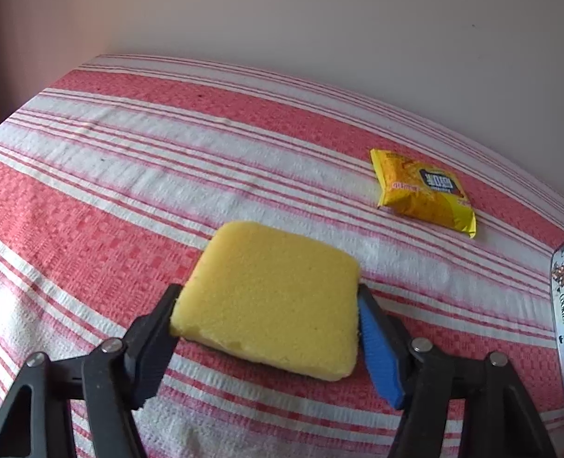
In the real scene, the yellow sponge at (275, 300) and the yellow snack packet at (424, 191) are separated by 13.1 centimetres, point to point.
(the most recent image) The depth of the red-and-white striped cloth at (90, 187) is 14.9 centimetres.
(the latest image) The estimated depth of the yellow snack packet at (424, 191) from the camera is 17.0 centimetres.
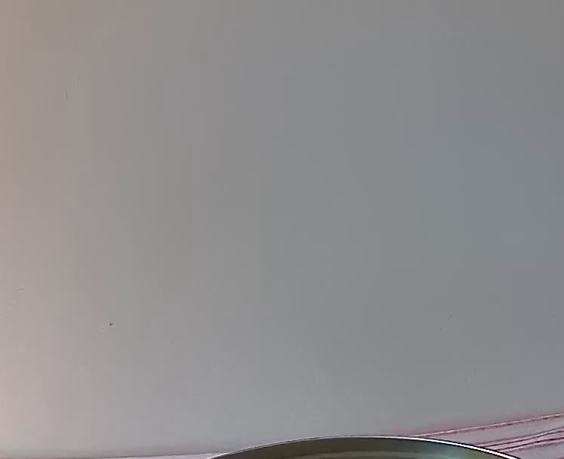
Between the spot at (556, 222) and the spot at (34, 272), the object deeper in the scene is the spot at (34, 272).
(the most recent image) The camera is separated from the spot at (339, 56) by 41.3 centimetres.
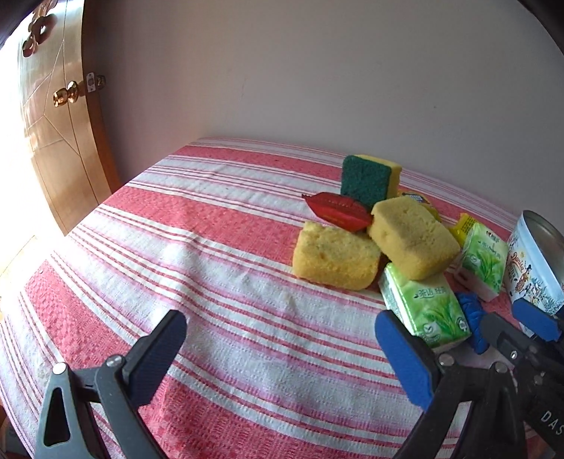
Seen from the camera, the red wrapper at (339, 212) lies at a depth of 17.7 centimetres.
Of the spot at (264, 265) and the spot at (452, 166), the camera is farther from the spot at (452, 166).
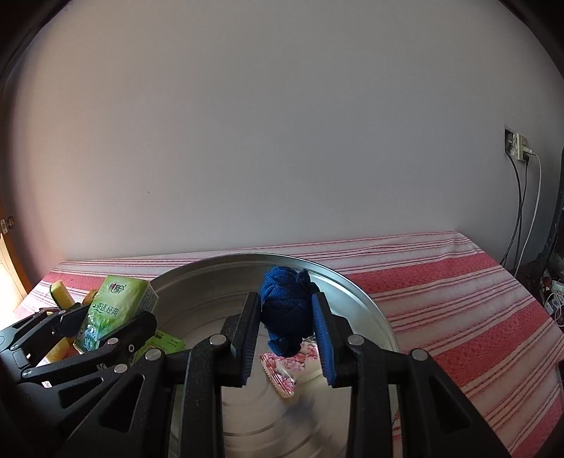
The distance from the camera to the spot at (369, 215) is 41.2 centimetres.
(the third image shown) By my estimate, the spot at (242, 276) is 17.5 centimetres from the camera.
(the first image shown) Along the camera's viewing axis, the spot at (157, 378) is 7.5 centimetres out.
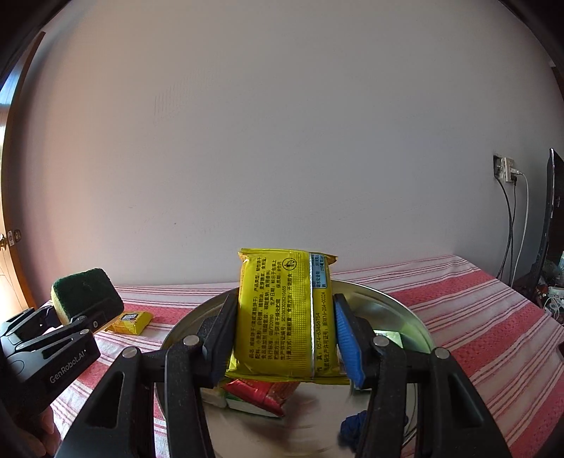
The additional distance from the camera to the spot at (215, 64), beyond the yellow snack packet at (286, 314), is 19.4 centimetres.
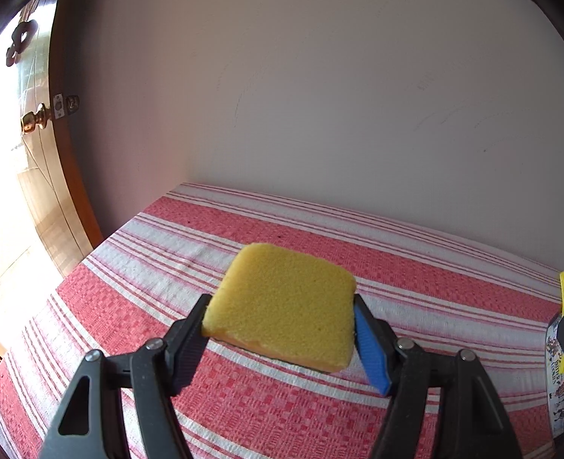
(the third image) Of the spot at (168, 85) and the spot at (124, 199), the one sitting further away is the spot at (168, 85).
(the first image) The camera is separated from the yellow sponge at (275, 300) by 9.6 centimetres.
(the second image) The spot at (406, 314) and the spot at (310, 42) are 27.3 centimetres apart.
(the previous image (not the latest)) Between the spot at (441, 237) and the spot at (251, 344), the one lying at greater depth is the spot at (441, 237).
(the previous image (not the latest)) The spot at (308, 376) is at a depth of 8.7 centimetres.
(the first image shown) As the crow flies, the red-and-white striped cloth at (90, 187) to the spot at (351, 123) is 22.2 centimetres.
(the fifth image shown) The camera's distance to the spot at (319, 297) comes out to 11.0 centimetres.
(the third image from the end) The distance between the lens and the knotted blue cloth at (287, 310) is 11.4 centimetres.
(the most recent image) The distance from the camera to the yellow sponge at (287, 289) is 9.8 centimetres.
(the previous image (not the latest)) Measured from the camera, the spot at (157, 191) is 37.4 centimetres away.
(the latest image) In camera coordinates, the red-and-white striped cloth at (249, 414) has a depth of 10.7 centimetres.
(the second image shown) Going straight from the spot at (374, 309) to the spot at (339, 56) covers 23.9 centimetres.
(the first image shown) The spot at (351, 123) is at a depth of 24.6 centimetres.
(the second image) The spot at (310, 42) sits 41.6 centimetres from the camera.
